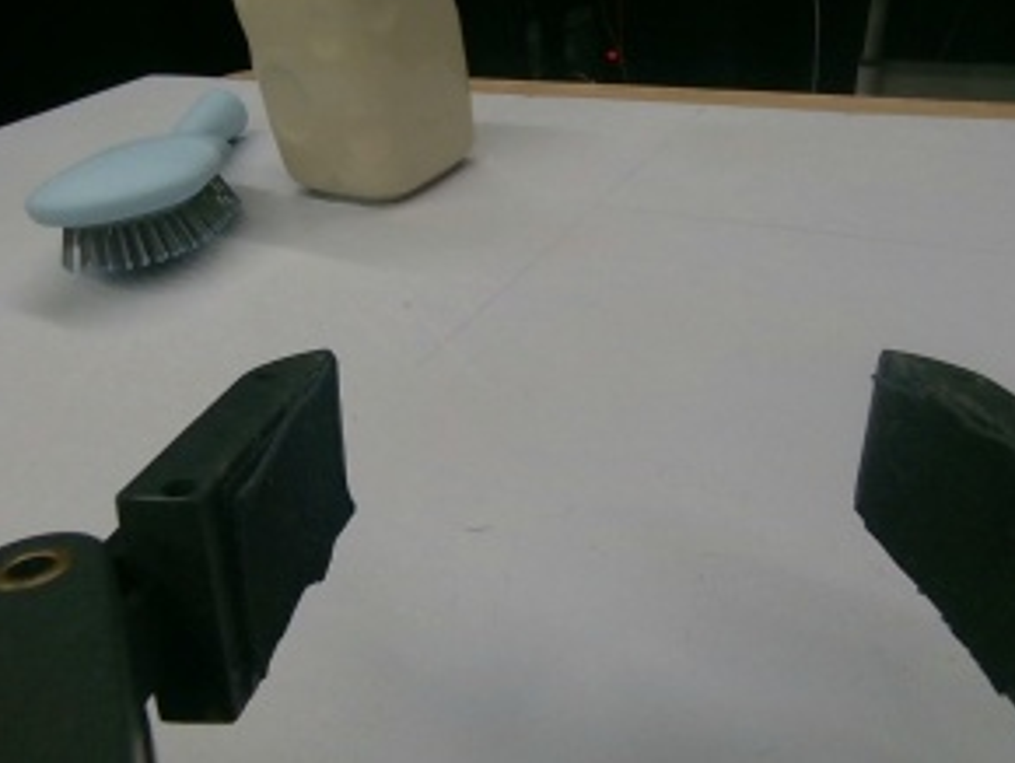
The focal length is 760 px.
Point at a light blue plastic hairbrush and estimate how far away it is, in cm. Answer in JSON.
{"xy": [138, 204], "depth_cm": 29.9}
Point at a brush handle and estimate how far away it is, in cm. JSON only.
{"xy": [215, 103], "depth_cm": 47.3}
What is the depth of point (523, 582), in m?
0.17
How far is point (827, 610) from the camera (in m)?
0.16
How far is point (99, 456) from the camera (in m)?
0.23
